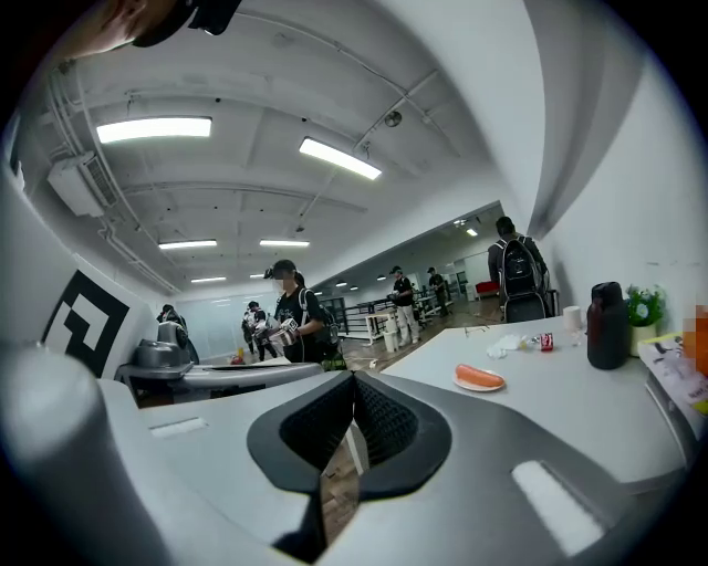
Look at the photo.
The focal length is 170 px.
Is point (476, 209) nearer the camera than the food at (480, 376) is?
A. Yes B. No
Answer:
B.
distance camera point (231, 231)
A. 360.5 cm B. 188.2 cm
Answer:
A.
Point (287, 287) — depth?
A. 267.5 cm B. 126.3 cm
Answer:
B.
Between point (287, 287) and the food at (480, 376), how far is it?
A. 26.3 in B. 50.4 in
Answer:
B.
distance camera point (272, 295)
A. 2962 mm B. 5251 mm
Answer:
B.
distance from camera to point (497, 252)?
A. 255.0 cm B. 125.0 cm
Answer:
B.
